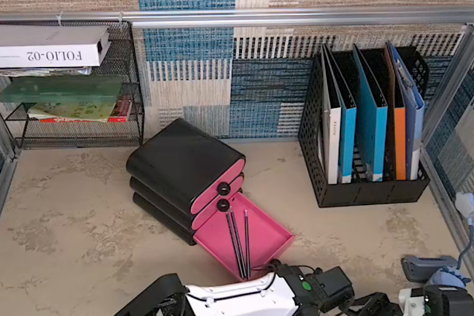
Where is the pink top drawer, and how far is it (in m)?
(223, 181), 0.929 m
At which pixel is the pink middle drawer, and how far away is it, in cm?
(209, 210), 94.8 cm
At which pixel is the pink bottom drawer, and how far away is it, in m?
(268, 236), 1.019 m
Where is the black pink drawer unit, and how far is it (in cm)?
(194, 193), 88.6 cm
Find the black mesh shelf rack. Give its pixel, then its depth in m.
(100, 105), 1.043 m
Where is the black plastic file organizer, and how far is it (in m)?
(357, 136), 0.916 m
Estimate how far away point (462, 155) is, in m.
1.093
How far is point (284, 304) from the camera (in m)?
0.611
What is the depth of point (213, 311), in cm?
54.0
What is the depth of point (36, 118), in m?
1.001
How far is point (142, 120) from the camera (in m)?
1.175
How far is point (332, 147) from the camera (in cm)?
93.7
